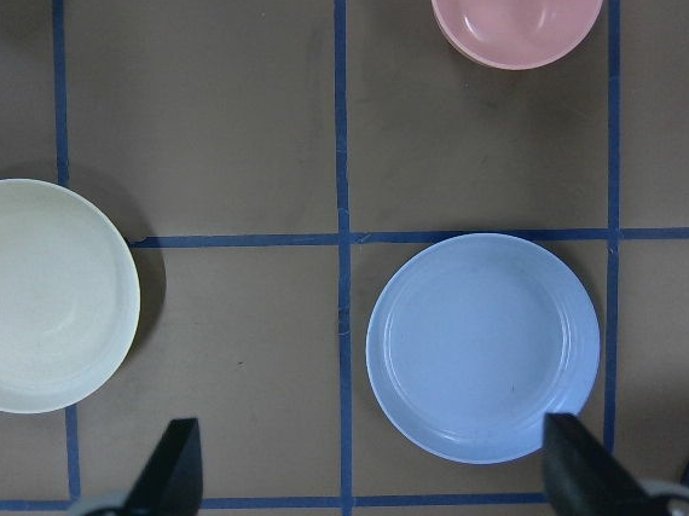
> How far is the light blue plate located at (484, 346) beyond where the jaws currently end, along the gripper axis in cm? Just the number.
33.2
> How far is the cream-white plate located at (34, 294) beyond where the jaws currently end, along the gripper axis in cm? Just the number.
33.2
> how far is the light blue plate located at (484, 346) off the gripper centerline, left or right in cm? Just the number. Use signs: + is left.
-12.7
> Need the left-right offset of the cream-white plate located at (34, 294) wrt the fingertips. I need it in cm. Just the number. Count left as positive.
+27.1
